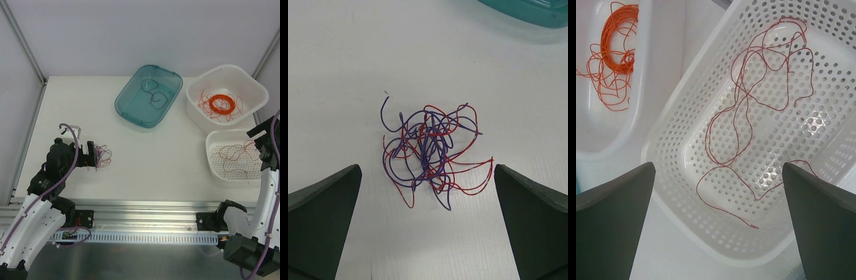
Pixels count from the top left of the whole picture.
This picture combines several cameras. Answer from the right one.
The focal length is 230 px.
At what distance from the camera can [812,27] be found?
12.76 inches

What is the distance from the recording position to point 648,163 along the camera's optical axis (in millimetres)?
141

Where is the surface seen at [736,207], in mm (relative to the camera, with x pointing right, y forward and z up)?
(33, 375, -113)

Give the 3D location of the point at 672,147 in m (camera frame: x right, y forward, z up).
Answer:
(-0.075, 0.386, -0.012)

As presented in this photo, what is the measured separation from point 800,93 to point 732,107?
10.8cm

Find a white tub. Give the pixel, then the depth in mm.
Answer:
(642, 87), 271 mm

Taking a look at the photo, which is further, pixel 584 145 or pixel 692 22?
pixel 692 22

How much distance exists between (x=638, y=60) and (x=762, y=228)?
291 millimetres

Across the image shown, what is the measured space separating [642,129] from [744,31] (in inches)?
8.00

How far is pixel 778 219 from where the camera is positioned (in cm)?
32.5

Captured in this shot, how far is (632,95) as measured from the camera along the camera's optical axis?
274 millimetres

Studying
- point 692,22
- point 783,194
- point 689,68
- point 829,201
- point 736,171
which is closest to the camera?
point 829,201

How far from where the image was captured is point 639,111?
0.898 feet

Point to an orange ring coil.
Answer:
(618, 35)

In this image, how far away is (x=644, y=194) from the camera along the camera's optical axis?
0.429 ft

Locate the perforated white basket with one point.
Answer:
(666,175)

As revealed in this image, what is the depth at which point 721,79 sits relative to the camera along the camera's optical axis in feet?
1.221

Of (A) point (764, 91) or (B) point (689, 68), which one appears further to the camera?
(A) point (764, 91)

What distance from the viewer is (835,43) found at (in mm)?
317

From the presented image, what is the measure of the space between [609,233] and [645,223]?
39.0cm
